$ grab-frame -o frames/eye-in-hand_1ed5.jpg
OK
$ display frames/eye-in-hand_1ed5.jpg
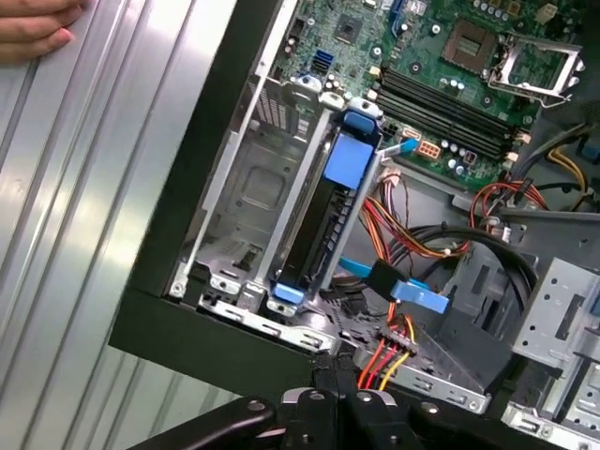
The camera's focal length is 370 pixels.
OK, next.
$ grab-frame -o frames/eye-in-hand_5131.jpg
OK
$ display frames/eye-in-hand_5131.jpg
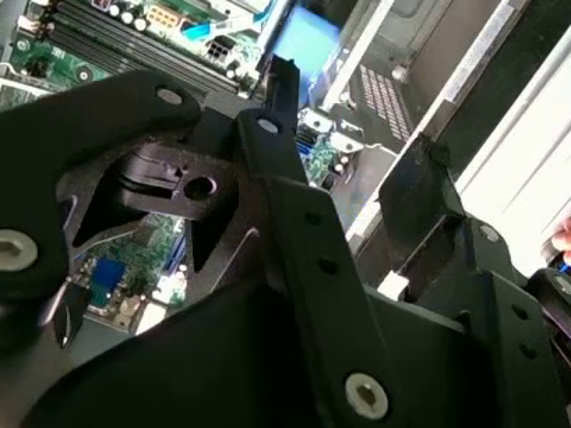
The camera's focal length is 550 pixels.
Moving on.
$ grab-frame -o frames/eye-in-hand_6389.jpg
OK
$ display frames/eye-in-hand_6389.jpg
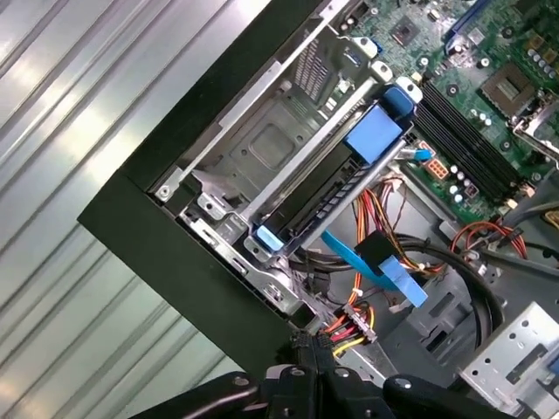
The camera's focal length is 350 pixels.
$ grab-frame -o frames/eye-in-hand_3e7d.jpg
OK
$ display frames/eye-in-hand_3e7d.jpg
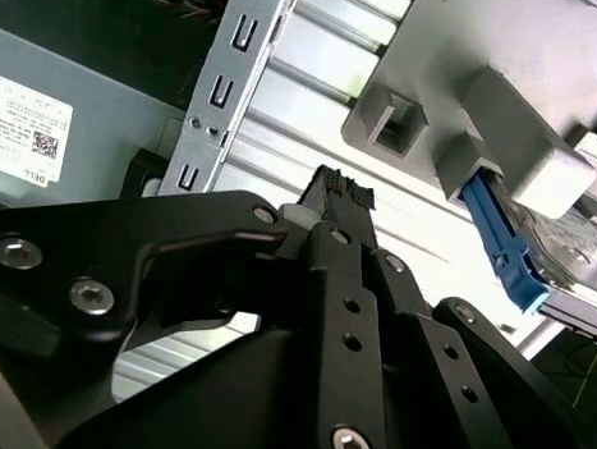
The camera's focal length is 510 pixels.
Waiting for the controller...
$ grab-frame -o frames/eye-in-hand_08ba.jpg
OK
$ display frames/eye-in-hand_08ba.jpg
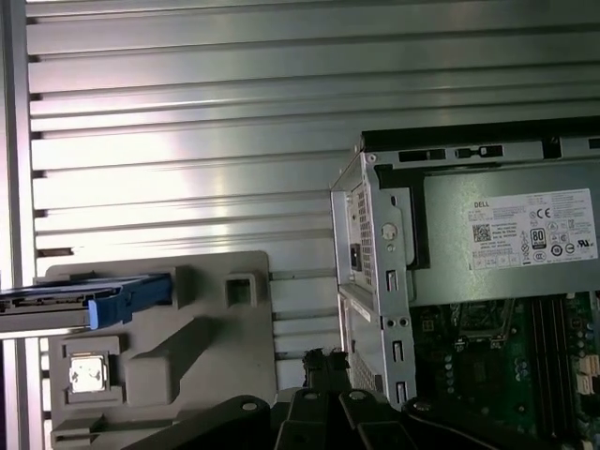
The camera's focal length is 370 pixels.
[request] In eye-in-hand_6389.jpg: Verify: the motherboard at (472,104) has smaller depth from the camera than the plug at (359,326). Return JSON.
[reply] {"estimate": false}
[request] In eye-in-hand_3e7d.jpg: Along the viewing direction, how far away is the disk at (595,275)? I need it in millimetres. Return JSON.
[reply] {"estimate_mm": 259}
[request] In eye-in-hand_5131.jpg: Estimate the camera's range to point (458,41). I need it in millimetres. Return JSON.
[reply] {"estimate_mm": 308}
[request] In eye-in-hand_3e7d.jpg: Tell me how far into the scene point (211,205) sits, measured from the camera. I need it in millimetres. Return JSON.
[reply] {"estimate_mm": 108}
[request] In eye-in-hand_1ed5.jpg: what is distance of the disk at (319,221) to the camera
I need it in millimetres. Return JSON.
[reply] {"estimate_mm": 216}
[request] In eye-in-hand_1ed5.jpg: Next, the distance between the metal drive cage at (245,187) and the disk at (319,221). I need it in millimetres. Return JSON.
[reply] {"estimate_mm": 163}
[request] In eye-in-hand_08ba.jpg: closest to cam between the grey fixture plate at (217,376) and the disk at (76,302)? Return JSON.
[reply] {"estimate": "disk"}
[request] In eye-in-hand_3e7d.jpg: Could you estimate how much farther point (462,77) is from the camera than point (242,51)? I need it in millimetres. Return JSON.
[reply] {"estimate_mm": 162}
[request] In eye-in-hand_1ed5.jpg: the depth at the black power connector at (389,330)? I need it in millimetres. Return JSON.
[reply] {"estimate_mm": 209}
